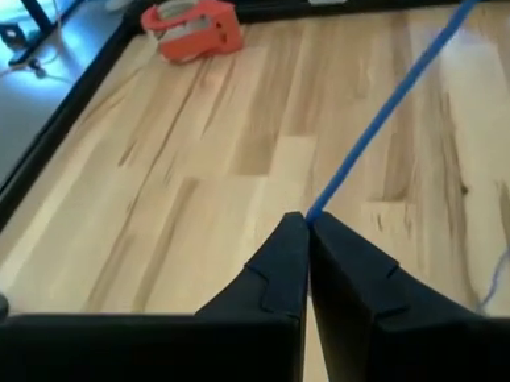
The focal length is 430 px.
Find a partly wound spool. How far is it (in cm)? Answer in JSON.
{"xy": [193, 25], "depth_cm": 53.7}
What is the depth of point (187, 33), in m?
0.538
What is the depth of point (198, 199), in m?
0.404
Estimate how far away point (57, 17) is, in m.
2.859
